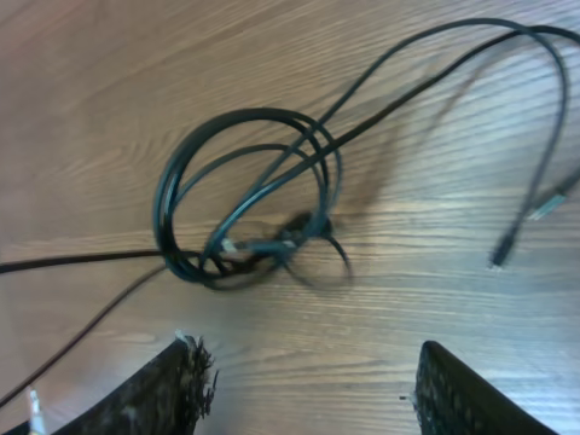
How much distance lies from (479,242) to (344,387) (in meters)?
0.222

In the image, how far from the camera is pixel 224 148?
47.1 centimetres

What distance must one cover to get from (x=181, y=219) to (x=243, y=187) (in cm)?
11.8

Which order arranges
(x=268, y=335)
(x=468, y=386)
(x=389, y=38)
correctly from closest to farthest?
(x=468, y=386) → (x=389, y=38) → (x=268, y=335)

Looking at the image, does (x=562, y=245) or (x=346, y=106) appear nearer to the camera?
(x=562, y=245)

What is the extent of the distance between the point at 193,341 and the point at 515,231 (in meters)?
0.439

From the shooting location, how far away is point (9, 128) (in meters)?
0.748

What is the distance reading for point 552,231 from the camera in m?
0.297

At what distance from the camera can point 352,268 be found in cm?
40.3

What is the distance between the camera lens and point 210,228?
0.506 meters

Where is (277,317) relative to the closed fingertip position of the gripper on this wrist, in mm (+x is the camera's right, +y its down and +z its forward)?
(-21, 85, 376)

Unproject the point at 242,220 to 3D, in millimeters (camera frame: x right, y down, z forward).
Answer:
(-56, 4, 474)

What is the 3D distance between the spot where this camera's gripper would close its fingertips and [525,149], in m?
0.286

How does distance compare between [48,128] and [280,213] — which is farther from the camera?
[48,128]

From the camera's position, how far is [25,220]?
2.543ft

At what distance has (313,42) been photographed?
0.384 m

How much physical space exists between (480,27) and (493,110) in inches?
2.64

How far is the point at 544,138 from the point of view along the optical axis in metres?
0.289

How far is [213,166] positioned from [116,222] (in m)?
0.229

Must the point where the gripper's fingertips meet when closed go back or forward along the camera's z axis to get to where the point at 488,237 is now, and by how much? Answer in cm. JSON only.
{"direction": "forward", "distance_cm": 23.0}

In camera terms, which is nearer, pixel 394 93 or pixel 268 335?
pixel 394 93

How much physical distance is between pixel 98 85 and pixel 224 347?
0.413 m

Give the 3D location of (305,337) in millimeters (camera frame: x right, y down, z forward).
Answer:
(18, 139, 453)

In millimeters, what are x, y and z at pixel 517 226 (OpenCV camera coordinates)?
(188, 8, 310)

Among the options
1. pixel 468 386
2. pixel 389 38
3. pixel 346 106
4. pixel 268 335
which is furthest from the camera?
pixel 268 335

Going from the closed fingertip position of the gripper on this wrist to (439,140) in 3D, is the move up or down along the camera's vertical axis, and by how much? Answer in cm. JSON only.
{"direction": "up", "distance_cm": 10.1}

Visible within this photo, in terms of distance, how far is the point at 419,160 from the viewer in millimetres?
346
